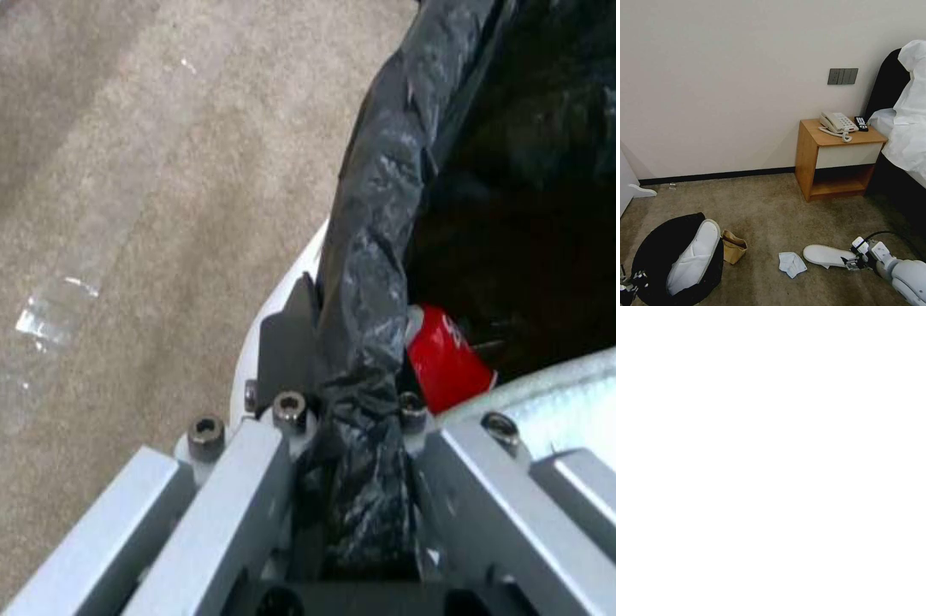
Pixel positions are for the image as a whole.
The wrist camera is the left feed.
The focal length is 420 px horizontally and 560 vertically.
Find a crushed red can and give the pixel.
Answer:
(445, 359)

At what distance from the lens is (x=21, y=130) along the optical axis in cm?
44.3

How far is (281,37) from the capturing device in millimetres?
639

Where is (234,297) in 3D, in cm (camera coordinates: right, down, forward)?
(-8.2, -0.9, 46.3)

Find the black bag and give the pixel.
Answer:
(373,256)

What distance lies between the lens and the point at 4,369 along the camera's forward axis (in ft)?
1.180

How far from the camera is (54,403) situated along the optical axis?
365mm

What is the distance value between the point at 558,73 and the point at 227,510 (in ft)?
0.620

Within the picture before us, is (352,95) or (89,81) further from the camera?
(352,95)

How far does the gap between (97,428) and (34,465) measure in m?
0.054

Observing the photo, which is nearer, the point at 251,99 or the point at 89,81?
the point at 89,81

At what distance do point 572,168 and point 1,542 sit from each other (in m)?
0.428

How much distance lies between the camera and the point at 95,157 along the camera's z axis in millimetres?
463

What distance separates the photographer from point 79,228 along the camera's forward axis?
1.404 feet

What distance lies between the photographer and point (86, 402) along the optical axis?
37.4cm

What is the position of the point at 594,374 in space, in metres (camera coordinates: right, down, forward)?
(0.102, 0.018, 0.156)

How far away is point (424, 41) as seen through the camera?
12.2 cm

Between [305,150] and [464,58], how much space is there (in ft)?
1.517

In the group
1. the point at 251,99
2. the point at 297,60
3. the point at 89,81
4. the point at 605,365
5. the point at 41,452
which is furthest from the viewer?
the point at 297,60
